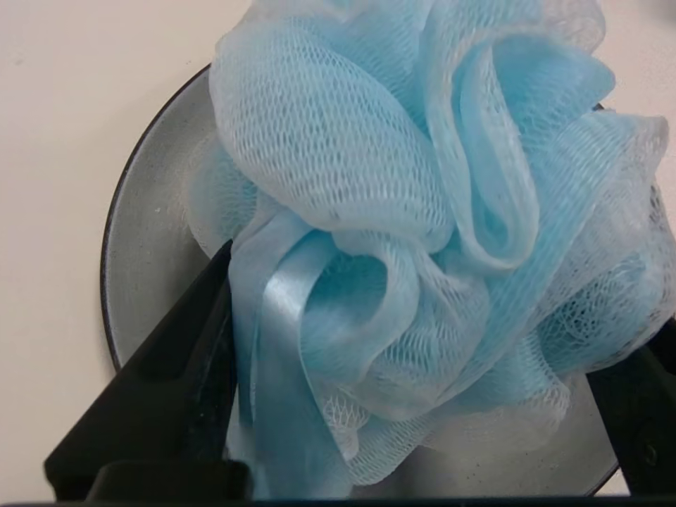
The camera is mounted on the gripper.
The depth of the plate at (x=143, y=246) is 0.18 meters.
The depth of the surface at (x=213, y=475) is 0.06 meters.
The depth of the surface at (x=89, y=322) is 0.20 meters.
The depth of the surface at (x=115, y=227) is 0.18 meters.
